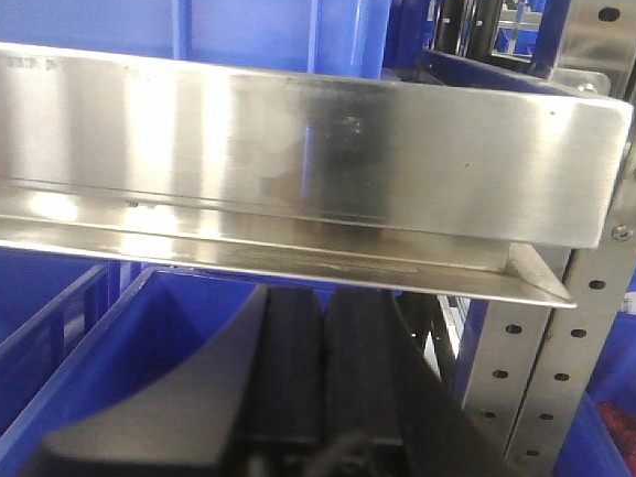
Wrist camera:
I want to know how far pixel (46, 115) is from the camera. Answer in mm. 240
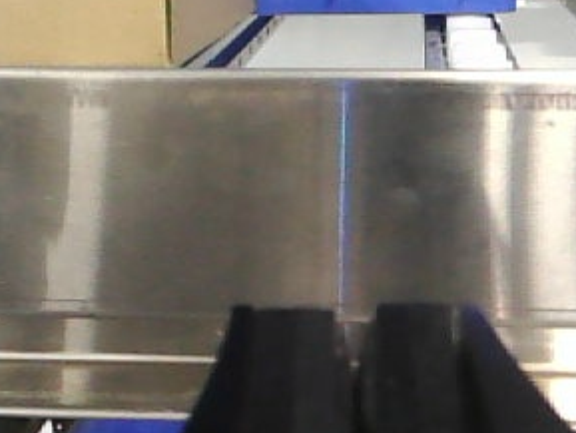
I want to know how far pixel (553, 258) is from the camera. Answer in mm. 254
